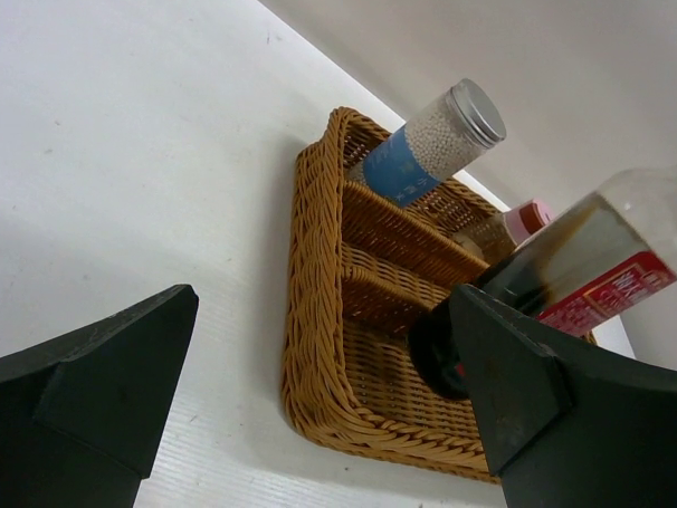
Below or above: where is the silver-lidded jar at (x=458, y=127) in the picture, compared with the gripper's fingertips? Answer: Above.
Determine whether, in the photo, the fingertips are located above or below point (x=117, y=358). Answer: Above.
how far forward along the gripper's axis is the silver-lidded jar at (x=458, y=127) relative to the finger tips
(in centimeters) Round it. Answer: Approx. 19 centimeters.
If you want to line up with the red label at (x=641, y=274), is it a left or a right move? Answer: Right.
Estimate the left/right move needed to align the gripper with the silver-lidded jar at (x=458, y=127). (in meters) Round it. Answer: 0.10 meters right.
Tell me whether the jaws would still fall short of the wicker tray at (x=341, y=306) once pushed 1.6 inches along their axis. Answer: Yep.
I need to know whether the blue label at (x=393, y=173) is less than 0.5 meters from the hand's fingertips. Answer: Yep.
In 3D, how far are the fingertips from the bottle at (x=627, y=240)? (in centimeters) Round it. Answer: Approx. 17 centimeters.
